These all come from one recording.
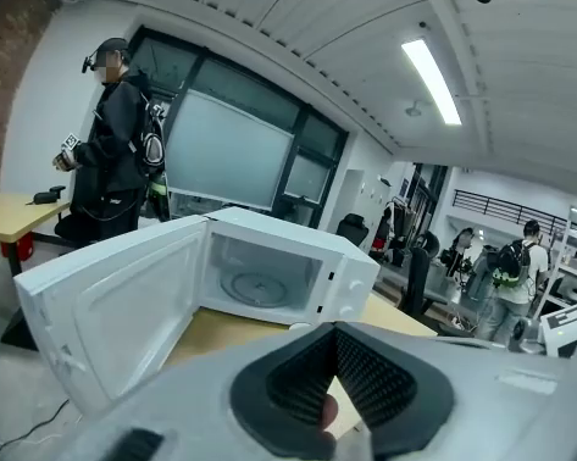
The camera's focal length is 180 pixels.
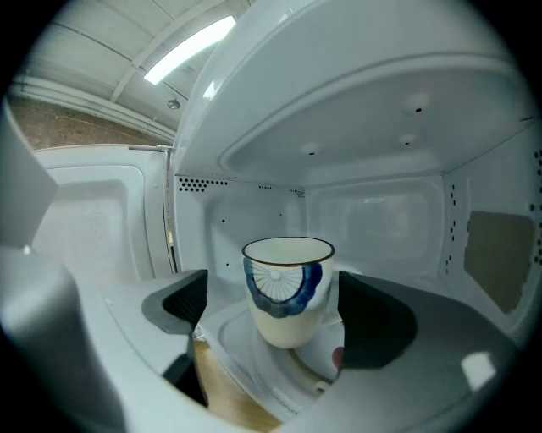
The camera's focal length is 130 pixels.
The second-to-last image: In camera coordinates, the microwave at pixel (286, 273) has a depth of 0.68 m.
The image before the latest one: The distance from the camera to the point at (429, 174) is 4.11 m.
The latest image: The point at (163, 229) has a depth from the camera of 0.11 m.
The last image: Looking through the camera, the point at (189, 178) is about 0.12 m away.
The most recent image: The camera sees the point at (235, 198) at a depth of 0.17 m.
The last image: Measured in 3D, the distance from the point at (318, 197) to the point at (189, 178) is 0.25 m.
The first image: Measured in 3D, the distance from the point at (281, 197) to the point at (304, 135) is 1.05 m.
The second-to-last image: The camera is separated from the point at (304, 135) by 2.77 m.
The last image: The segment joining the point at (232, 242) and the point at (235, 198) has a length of 0.06 m.
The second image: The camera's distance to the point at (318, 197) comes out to 0.28 m.
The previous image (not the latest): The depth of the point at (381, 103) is 2.18 m.
